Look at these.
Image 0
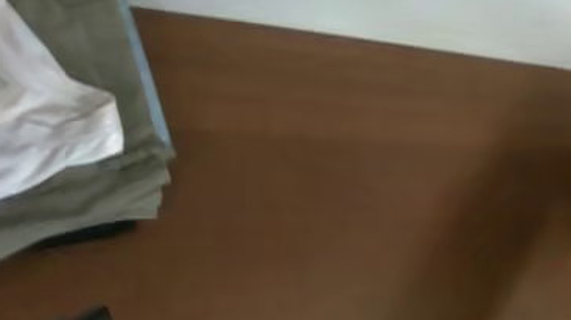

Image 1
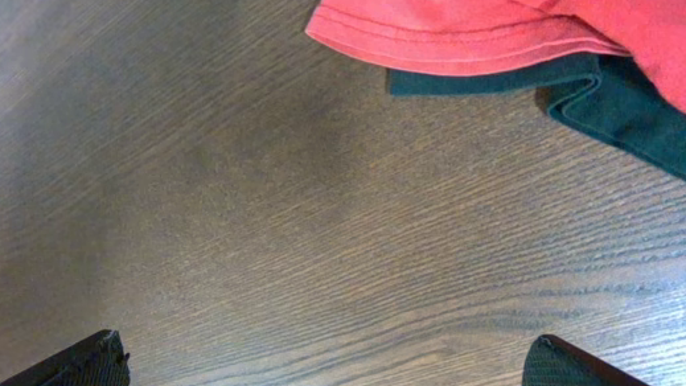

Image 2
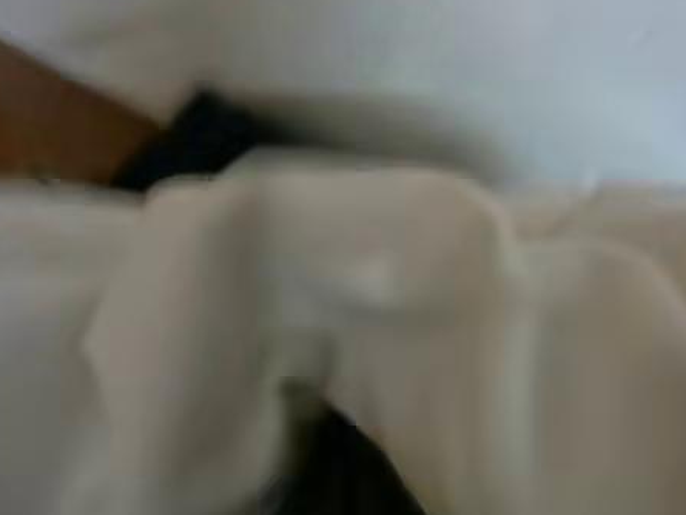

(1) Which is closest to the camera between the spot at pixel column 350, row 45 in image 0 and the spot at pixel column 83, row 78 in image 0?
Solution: spot at pixel column 83, row 78 in image 0
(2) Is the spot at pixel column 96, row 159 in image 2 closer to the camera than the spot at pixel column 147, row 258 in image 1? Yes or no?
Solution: Yes.
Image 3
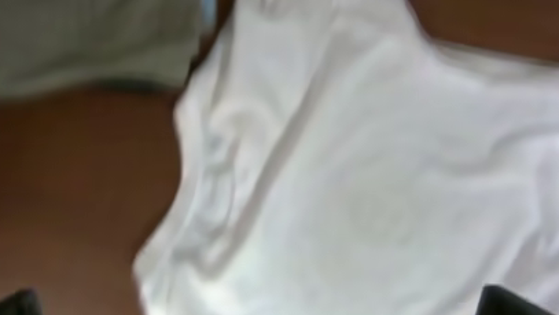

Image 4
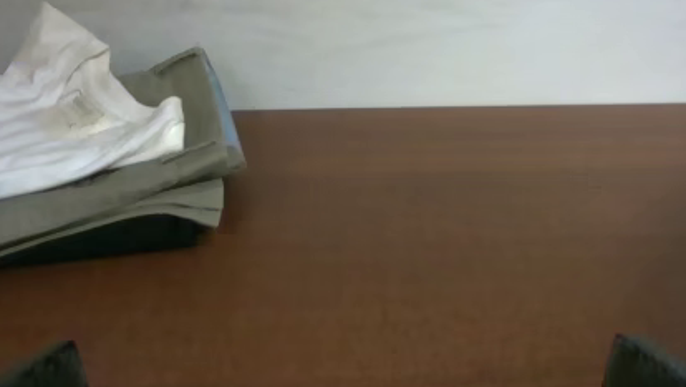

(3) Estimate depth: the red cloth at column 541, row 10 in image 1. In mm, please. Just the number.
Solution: 196
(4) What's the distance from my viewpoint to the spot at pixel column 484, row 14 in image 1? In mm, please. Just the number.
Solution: 207
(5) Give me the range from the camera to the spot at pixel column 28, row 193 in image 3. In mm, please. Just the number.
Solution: 429
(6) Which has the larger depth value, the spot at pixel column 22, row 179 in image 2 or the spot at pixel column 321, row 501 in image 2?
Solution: spot at pixel column 22, row 179 in image 2
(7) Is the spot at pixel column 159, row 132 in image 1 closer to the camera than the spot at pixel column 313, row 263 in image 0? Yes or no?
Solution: Yes.
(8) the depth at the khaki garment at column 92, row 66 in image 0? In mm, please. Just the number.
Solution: 511
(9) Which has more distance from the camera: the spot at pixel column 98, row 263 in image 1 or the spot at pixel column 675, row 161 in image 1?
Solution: spot at pixel column 98, row 263 in image 1
